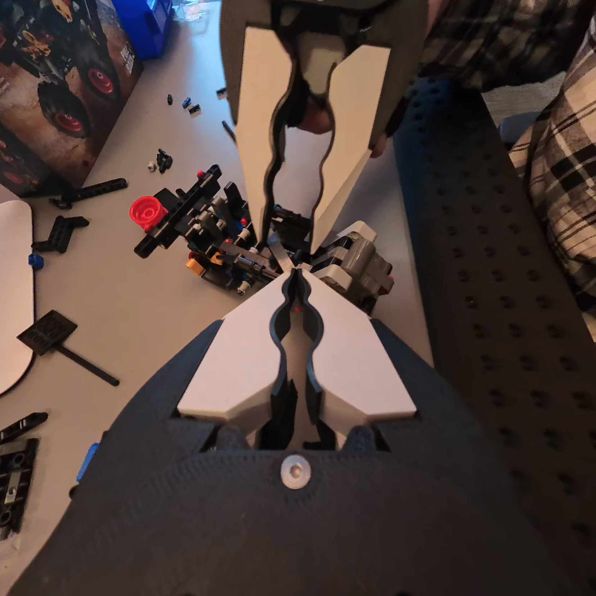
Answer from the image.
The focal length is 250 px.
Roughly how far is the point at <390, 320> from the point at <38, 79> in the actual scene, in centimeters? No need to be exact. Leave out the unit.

40

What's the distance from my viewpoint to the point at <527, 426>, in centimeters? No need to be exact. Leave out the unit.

15

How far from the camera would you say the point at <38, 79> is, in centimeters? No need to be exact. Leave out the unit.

24

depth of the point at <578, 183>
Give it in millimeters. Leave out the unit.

169

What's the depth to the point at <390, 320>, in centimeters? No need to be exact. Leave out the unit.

20

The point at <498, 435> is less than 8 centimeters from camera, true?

No.

